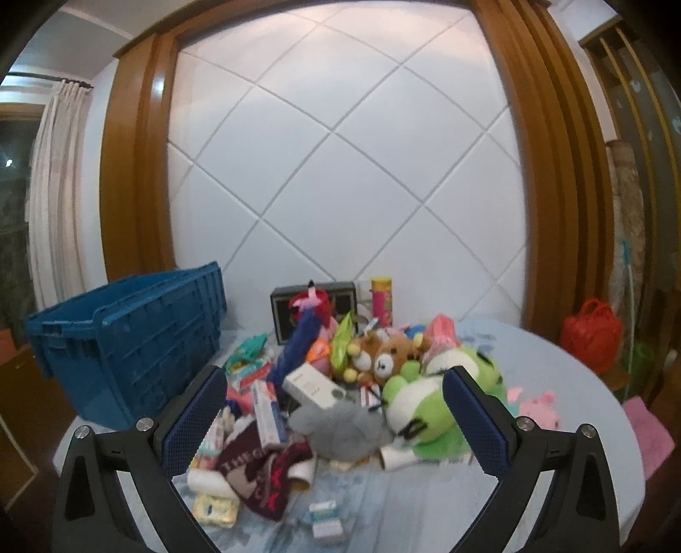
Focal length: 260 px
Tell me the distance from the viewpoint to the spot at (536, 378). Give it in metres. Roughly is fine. 0.49 m
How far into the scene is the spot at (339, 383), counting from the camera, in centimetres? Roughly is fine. 62 cm
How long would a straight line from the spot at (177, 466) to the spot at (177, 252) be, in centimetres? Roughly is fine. 118 cm
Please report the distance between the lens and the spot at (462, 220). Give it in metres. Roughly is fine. 0.87 m
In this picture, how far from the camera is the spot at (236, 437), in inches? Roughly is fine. 15 in
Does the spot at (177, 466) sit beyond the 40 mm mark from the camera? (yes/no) yes
